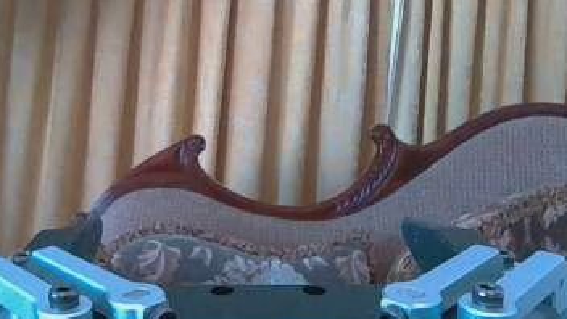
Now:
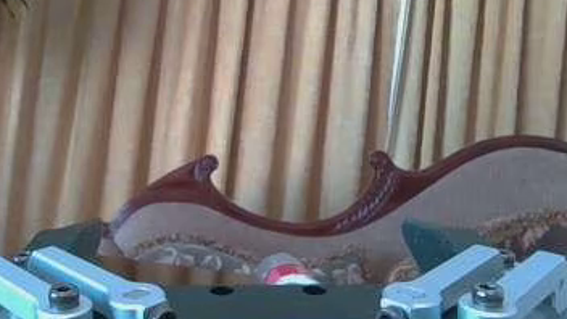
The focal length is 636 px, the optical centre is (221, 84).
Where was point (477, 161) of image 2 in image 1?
[487, 133]
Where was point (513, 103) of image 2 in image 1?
[520, 70]
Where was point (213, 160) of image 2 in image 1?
[200, 140]
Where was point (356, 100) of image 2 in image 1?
[353, 71]
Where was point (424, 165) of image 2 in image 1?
[428, 138]
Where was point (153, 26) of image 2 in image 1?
out of view
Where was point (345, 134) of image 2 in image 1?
[342, 108]
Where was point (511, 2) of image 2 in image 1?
out of view
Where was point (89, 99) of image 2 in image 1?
[65, 78]
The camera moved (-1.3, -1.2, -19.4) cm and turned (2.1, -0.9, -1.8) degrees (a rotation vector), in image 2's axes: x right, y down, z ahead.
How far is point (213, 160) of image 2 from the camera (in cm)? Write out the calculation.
Match in image 1: (200, 140)
Lens distortion: small
With the camera's turn undone = (200, 140) rotated by (-2.1, 0.9, 1.8) degrees = (208, 163)
Disparity in x = 208 - 213 = -5 px, too small to triangulate
Estimated depth ~ 210.5 cm
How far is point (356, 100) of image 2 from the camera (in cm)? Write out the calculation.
Match in image 1: (353, 71)
Lens distortion: small
With the camera's turn undone = (353, 71) rotated by (-2.1, 0.9, 1.8) degrees = (363, 99)
Disparity in x = 363 - 356 = 7 px, too small to triangulate
Estimated depth ~ 260.2 cm
